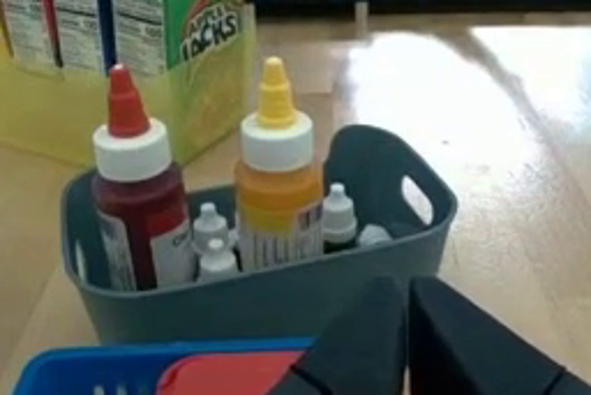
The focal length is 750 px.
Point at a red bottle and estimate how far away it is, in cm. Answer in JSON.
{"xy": [135, 195], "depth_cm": 27.8}
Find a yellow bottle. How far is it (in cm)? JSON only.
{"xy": [273, 172], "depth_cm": 28.3}
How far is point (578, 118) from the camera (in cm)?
51.3
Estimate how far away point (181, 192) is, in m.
0.292
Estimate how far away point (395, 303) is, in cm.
9.4
